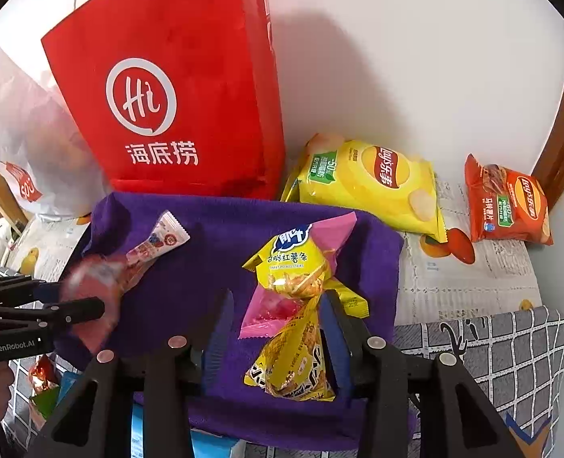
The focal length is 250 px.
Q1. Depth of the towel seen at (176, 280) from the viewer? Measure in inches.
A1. Close to 8.9 in.

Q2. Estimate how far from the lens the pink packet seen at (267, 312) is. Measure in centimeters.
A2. 18.4 cm or so.

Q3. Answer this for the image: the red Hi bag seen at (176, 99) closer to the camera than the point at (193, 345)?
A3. nope

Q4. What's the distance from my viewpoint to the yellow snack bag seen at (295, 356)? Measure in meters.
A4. Approximately 0.122 m.

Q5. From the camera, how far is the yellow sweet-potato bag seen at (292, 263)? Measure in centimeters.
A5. Around 16.7 cm.

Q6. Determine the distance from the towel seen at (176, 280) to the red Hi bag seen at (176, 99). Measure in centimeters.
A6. Around 16.9 cm.

